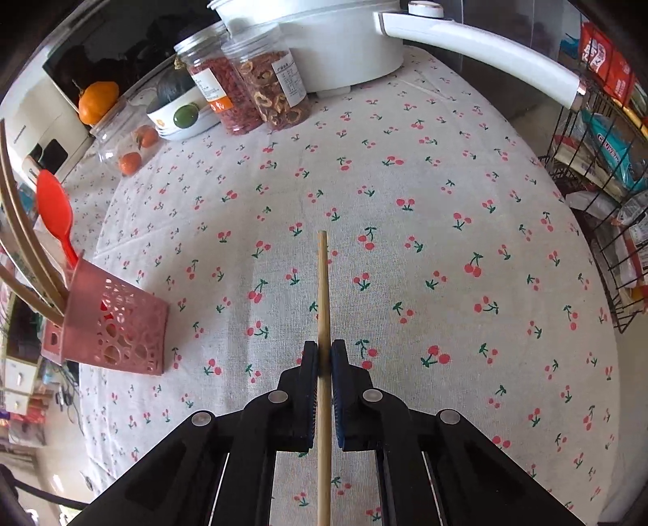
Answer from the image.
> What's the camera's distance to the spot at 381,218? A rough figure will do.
17 centimeters
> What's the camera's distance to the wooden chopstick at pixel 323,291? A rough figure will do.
13 centimeters
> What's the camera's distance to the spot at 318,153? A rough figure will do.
20 centimeters
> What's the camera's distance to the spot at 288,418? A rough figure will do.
8 centimeters
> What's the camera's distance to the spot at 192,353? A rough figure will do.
17 centimeters
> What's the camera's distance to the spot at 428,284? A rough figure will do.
15 centimeters
